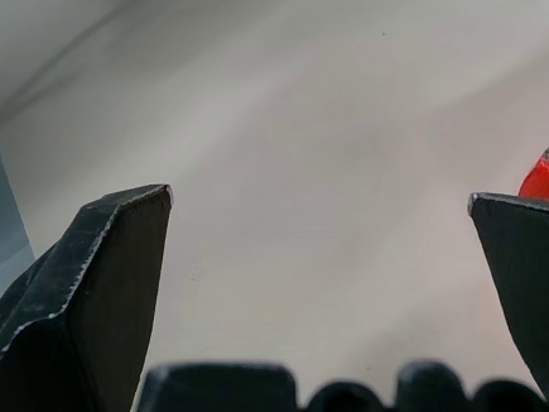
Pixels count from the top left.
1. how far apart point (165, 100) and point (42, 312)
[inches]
8.8in
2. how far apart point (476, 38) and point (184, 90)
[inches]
6.1in
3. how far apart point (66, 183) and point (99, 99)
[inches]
2.3in
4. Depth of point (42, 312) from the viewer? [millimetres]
58mm
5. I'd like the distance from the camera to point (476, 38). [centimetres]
24.3cm
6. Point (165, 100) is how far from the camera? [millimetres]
268mm
